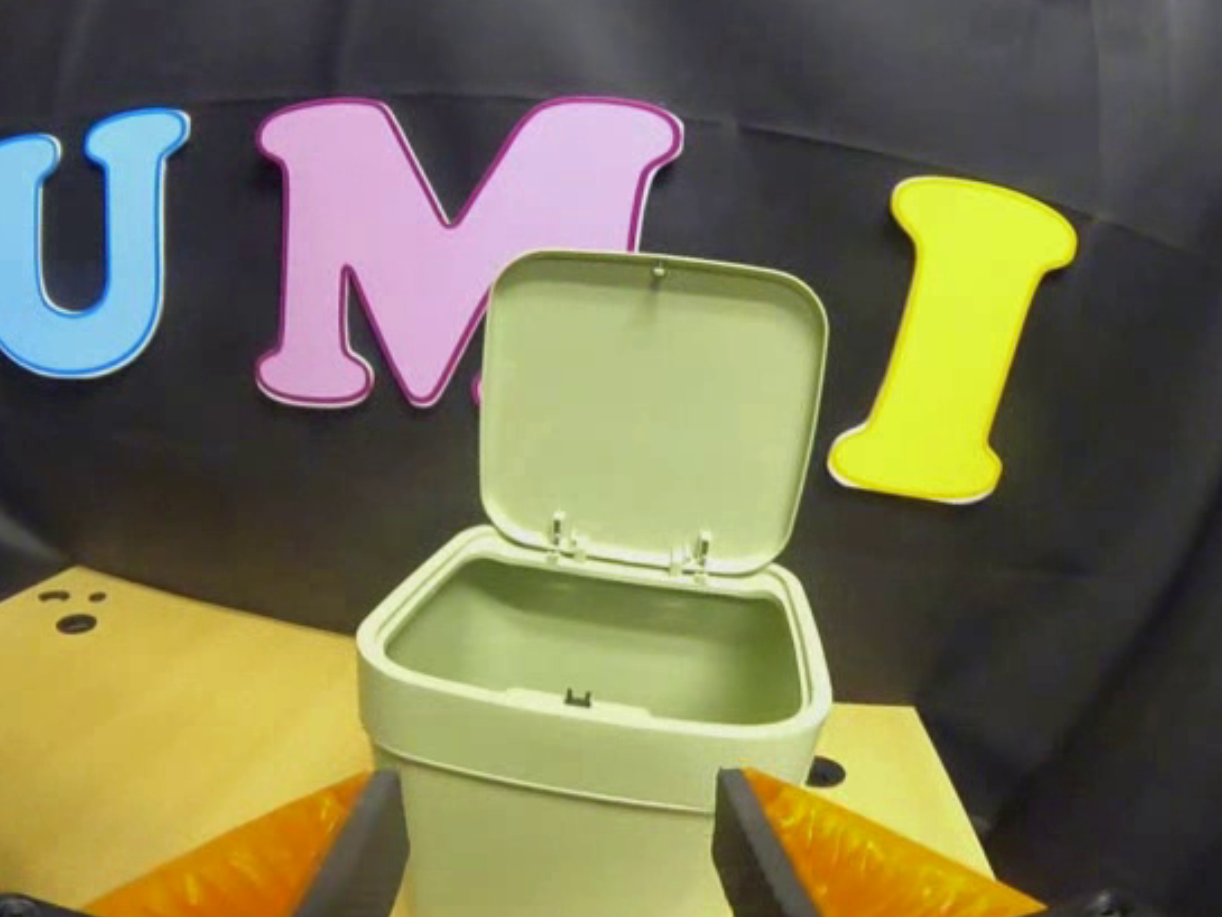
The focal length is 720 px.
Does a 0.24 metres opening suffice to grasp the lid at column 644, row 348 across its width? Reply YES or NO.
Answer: YES
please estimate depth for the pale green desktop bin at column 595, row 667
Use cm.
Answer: Approx. 46.6 centimetres
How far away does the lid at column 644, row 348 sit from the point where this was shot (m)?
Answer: Approx. 0.380 metres
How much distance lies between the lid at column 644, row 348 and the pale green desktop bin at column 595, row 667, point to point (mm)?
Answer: Approx. 238 millimetres
